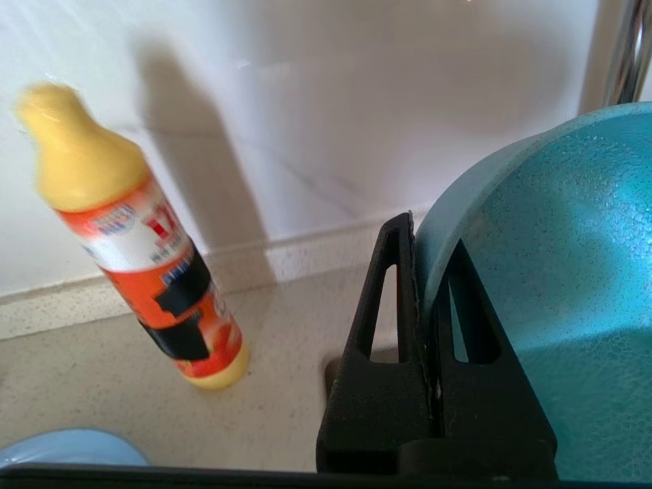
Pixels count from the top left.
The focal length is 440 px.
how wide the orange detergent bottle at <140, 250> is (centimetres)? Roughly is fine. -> 5 cm
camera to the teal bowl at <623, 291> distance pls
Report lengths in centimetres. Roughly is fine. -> 17 cm
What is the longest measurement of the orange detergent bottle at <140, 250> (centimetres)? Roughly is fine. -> 24 cm
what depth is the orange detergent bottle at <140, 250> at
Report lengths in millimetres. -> 258 mm
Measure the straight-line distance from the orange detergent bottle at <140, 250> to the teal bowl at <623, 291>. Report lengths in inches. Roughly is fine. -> 10 in
